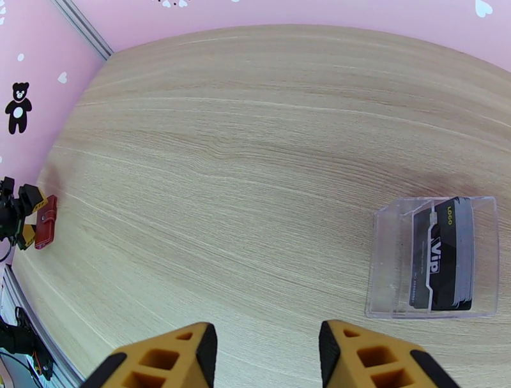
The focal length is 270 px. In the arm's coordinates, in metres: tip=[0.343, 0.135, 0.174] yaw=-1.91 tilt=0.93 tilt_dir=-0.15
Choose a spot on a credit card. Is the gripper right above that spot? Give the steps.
Credit card: at (442, 251)
Spot straight below the gripper: (312, 320)
Error right in the picture ≈ 0.117 m
Error up in the picture ≈ 0.042 m
Picture right, in the arm's axes = (cos(yaw), sin(yaw)) = (cos(-1.91), sin(-1.91)) = (-0.333, -0.943)
Picture up, in the arm's axes = (-sin(yaw), cos(yaw)) = (0.943, -0.333)
Move = error right · picture right + error up · picture up = 0.117 · (-0.333, -0.943) + 0.042 · (0.943, -0.333) = (0.001, -0.124) m
New position = tip + move = (0.343, 0.135) + (0.001, -0.124) = (0.344, 0.011) m
Distance to move = √(0.001² + (-0.124)²) = 0.124 m
Lined up (within 0.02 m)? 0.124 ≥ 0.02, so no
